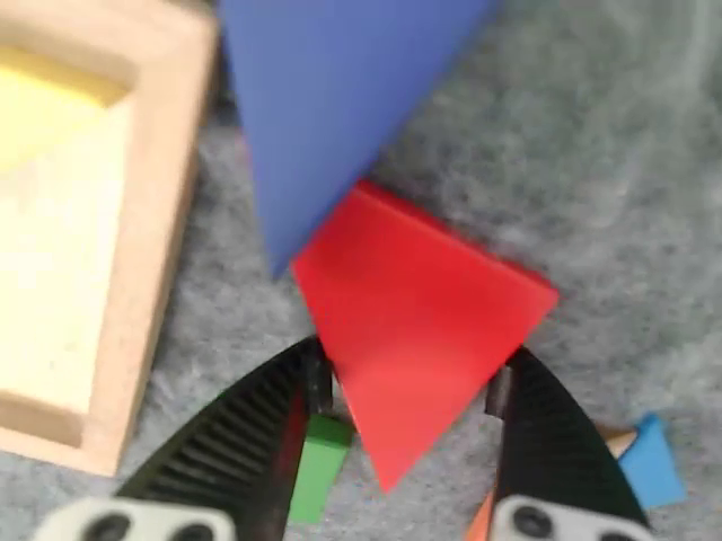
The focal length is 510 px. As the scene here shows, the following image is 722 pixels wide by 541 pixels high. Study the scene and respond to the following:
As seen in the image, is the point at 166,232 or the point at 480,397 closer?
the point at 166,232

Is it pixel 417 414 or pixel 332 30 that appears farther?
pixel 417 414

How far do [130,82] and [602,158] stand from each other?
0.079 meters

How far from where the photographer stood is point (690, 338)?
11.2 centimetres

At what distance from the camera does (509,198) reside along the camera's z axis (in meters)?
0.095

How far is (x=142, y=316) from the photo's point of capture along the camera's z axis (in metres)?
0.101

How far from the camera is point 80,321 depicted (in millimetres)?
114

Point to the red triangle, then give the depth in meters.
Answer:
(423, 304), 0.102 meters

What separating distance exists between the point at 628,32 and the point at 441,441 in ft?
0.335

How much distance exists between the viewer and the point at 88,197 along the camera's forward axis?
9.8 cm

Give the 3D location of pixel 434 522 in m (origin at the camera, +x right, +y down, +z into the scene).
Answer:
(0.019, 0.077, 0.156)

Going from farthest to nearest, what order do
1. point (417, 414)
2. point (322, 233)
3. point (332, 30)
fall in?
point (417, 414)
point (322, 233)
point (332, 30)

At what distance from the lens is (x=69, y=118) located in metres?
0.080

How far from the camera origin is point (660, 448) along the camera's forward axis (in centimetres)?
11.8

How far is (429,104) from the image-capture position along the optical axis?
0.086m

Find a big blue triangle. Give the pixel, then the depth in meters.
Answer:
[339,102], 0.075 meters

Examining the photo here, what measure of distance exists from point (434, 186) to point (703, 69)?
4.6cm

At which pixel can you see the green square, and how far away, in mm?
(316, 468), 130 mm

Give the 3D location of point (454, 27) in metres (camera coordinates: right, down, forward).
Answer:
(0.011, -0.033, 0.069)

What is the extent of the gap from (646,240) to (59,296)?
0.122m
